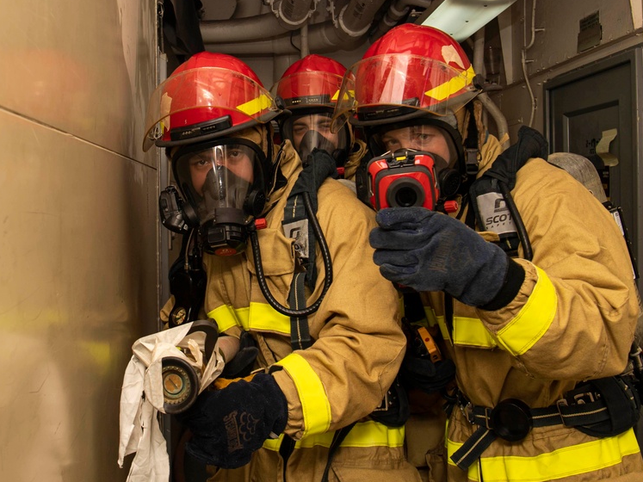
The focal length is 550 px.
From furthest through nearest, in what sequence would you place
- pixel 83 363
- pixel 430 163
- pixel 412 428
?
pixel 412 428
pixel 430 163
pixel 83 363

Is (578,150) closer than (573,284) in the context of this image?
No

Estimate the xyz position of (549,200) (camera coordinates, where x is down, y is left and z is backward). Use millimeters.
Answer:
(-106, -593, -1481)

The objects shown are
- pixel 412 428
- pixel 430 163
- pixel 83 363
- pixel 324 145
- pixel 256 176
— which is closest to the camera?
pixel 83 363

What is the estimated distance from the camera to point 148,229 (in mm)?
2272

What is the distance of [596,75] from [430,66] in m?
2.09

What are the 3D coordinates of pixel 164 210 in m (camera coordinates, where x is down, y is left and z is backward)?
(-0.10, 0.51, -1.76)

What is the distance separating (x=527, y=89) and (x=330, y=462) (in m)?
3.34

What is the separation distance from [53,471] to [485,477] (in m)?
1.22

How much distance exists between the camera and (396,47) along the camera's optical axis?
1.83 metres

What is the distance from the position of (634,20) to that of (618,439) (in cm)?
227

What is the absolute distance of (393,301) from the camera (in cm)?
152

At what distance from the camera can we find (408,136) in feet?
5.81

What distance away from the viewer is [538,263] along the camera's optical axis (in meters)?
1.42

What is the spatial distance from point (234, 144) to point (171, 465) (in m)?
2.54

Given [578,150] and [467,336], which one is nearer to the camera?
[467,336]

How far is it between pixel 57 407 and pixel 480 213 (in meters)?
1.18

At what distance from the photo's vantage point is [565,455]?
62.1 inches

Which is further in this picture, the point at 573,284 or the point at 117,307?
the point at 117,307

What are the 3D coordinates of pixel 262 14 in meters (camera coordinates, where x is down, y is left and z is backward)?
(-1.90, 0.50, -4.58)

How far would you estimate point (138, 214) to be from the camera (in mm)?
2000

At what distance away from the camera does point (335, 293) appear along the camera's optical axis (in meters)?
1.47

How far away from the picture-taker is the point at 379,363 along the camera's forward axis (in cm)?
143
